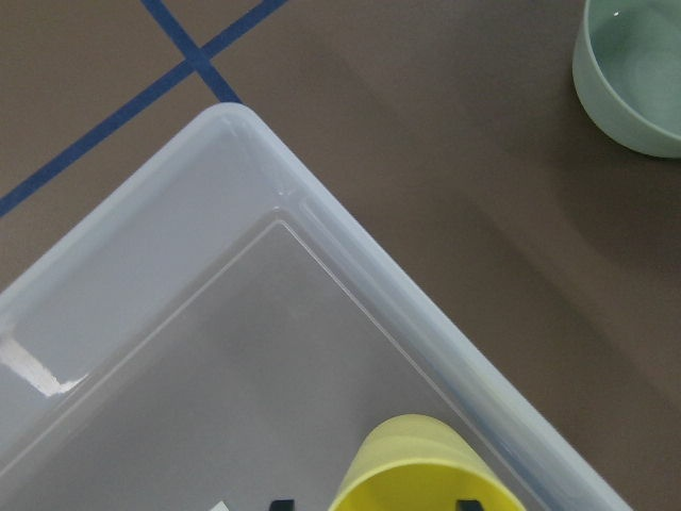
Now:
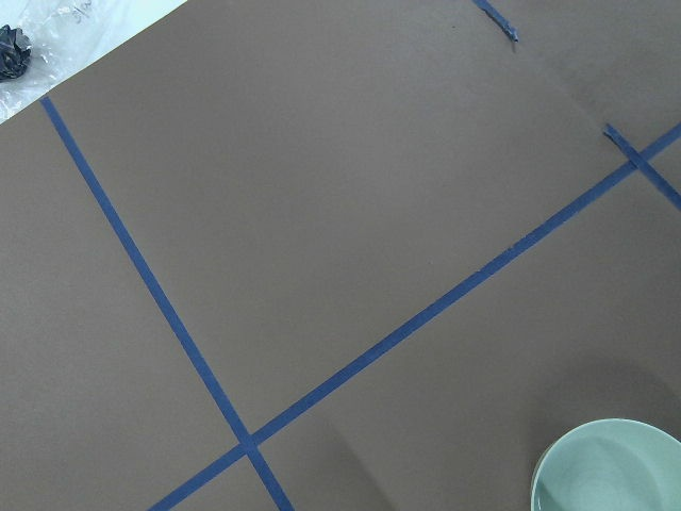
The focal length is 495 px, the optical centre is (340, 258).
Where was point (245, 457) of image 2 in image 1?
[193, 74]
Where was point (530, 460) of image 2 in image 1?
[569, 41]
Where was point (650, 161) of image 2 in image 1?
out of view
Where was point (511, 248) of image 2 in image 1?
out of view
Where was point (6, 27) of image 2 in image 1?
out of view
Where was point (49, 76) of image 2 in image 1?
out of view
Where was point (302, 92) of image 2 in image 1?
out of view
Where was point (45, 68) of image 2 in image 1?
out of view
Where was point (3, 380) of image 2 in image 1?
out of view
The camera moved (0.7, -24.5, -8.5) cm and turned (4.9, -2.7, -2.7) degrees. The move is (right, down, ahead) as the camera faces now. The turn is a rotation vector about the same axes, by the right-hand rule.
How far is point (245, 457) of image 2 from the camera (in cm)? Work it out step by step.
In image 1: (193, 74)
Lens distortion: small
Corrected for the turn = (193, 74) rotated by (-4.9, 2.7, 2.7) degrees = (229, 117)
Disparity in y = 117 - 457 = -340 px
Pixels from centre = 117 - 258 = -141 px
Depth = (focal length * move down - pixels from centre * move ahead) / disparity = (495 * (-24.5) - (-141) * (-8.5)) / (-340) = (-12127.5 - 1198.5) / (-340) = -13326 / (-340) = 39.2 cm
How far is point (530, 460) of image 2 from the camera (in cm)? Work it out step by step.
In image 1: (569, 41)
Lens distortion: small
Corrected for the turn = (569, 41) rotated by (-4.9, 2.7, 2.7) degrees = (599, 97)
Disparity in y = 97 - 460 = -363 px
Pixels from centre = 97 - 258 = -161 px
Depth = (focal length * move down - pixels from centre * move ahead) / disparity = (495 * (-24.5) - (-161) * (-8.5)) / (-363) = (-12127.5 - 1368.5) / (-363) = -13496 / (-363) = 37.2 cm
